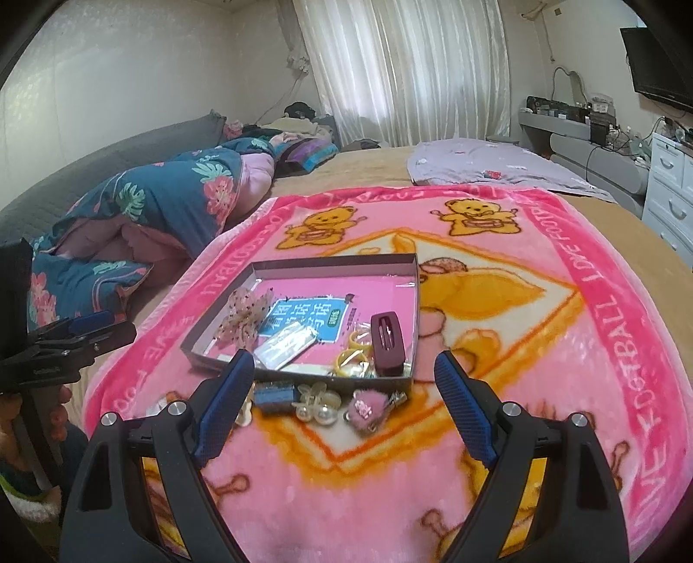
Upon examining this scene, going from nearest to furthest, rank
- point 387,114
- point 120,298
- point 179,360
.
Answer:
1. point 179,360
2. point 120,298
3. point 387,114

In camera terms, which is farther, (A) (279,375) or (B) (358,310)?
(B) (358,310)

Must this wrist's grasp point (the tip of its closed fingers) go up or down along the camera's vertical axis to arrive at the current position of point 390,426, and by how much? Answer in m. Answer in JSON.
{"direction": "down", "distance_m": 0.098}

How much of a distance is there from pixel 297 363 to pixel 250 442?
0.115 metres

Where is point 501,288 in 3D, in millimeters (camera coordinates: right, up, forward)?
(233, -6, 342)

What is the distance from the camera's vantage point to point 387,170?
3.388ft

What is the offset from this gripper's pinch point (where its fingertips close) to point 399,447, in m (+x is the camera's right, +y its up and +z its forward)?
(0.050, -0.110, 0.074)

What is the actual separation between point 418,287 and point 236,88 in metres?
2.987

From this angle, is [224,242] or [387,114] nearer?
[224,242]

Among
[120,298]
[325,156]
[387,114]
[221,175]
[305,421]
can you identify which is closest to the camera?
[305,421]

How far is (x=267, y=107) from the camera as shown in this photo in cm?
239.1

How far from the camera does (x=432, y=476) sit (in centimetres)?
17.2

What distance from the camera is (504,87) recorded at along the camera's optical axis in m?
1.776

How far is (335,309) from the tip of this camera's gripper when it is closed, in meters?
0.248

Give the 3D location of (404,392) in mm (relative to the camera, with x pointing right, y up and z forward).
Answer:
(58, -102, 233)

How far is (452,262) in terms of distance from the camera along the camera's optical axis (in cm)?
42.1

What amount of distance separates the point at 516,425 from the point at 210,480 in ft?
0.892

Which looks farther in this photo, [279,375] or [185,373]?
[185,373]

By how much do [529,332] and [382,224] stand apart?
40.1cm

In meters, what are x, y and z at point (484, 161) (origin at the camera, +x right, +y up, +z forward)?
(0.601, 0.528, 0.936)

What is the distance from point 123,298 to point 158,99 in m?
1.887

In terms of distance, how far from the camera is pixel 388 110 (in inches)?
88.33

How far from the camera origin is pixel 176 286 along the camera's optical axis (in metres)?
0.535

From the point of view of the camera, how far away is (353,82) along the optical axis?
215.0 cm

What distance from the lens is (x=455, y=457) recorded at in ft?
0.593

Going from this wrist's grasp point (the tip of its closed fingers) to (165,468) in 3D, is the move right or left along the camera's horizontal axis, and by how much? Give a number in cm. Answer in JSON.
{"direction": "left", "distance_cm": 4.8}

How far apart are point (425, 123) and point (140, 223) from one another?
2.641 meters
